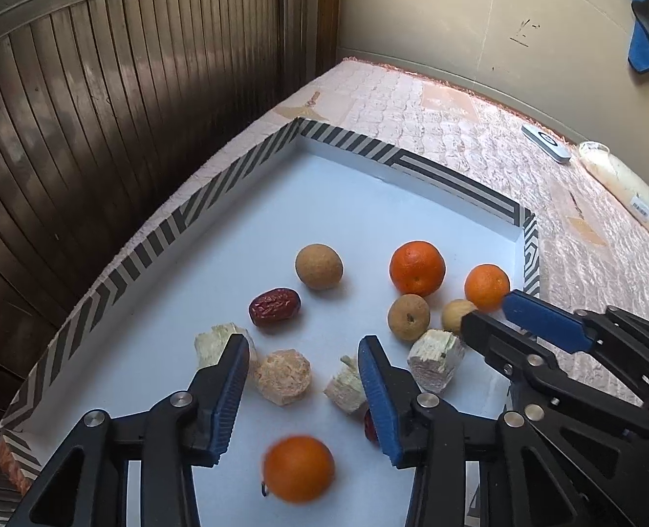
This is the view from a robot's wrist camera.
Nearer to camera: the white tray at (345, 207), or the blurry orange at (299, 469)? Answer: the blurry orange
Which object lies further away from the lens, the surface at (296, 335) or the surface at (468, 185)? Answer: the surface at (468, 185)
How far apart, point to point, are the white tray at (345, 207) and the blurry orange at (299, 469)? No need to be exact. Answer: ~0.18 m
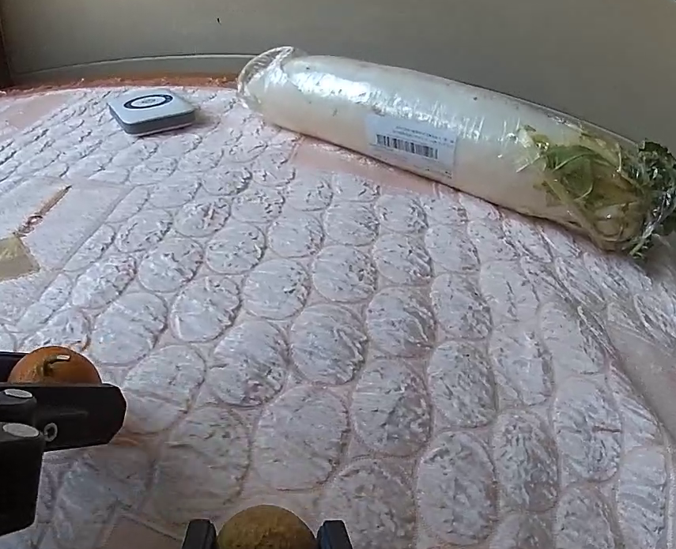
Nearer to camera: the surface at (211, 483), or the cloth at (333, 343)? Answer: the surface at (211, 483)
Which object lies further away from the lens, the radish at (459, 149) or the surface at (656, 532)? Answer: the radish at (459, 149)
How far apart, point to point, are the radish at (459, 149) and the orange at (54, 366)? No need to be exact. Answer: ~0.25 m
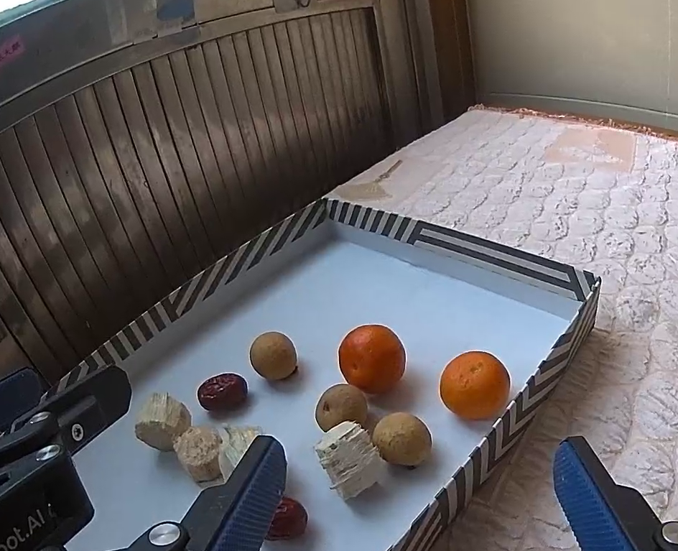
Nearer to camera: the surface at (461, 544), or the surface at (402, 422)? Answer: the surface at (461, 544)
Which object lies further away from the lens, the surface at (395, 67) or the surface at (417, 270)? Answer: the surface at (395, 67)
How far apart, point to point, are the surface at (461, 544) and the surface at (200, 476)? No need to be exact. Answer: ~0.13 m
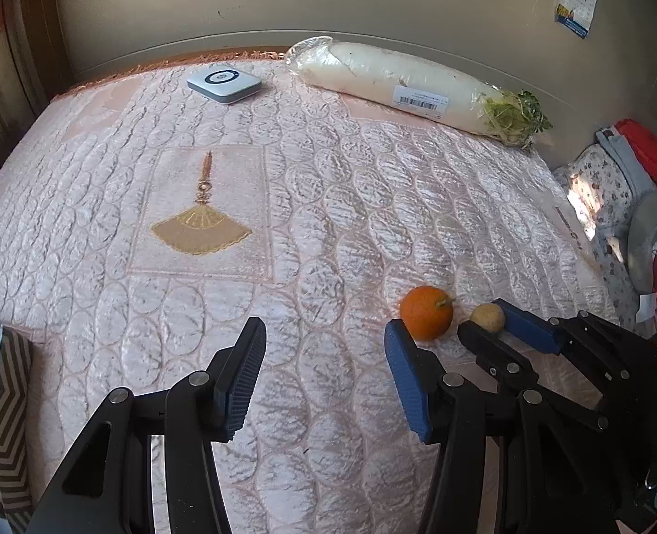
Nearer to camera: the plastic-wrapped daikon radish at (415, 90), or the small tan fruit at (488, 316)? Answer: the small tan fruit
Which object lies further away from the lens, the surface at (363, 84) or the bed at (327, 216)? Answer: the surface at (363, 84)
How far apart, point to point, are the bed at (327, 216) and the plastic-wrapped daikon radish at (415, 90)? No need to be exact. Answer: ~0.18 m
